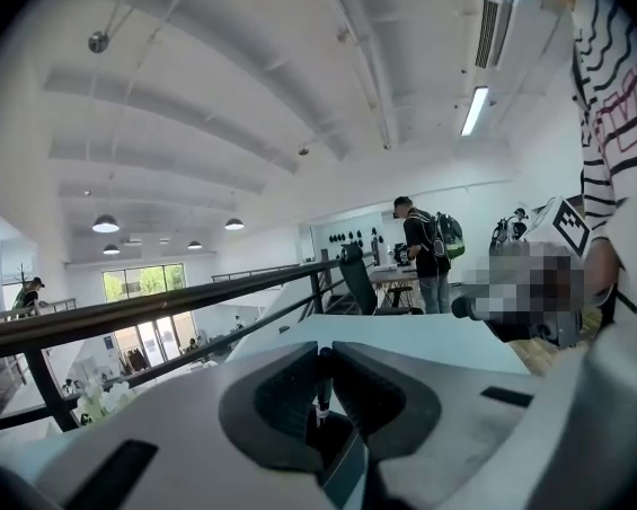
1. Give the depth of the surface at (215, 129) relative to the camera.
Estimated at 264.4 cm.
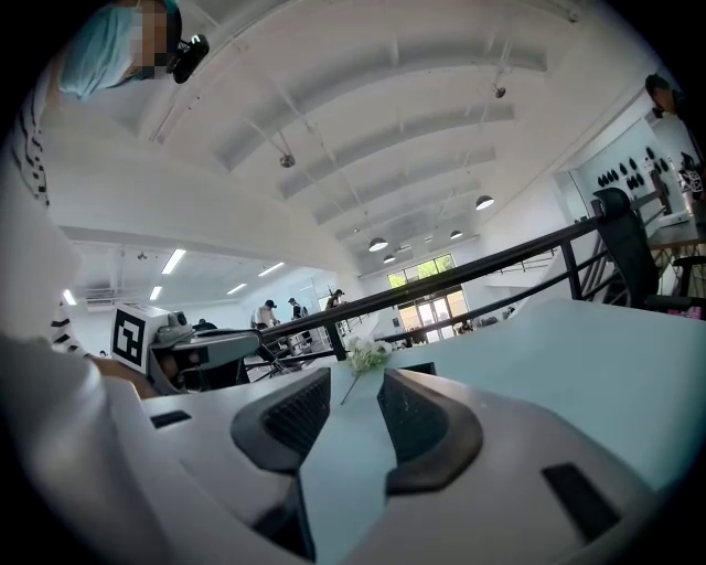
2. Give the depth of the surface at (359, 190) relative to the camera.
Estimated at 427.6 cm.
